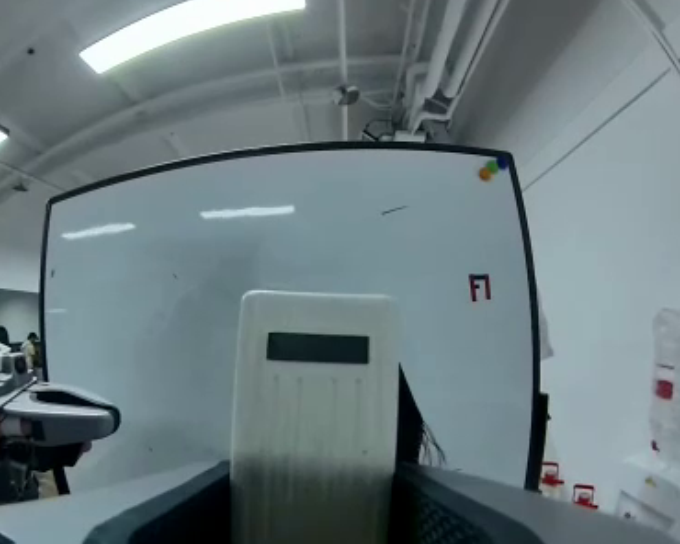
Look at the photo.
- Which is the far one, the surface at (296,532) or the surface at (57,293)? Tell me briefly.
- It's the surface at (57,293).
- the depth at the surface at (432,302), in cm? Tell me briefly.
- I'd say 56.4 cm.
- Work out how far the surface at (111,442) is from the surface at (57,293). Give it in cm. Tell me briefly.
- Best guess: 40.1 cm.
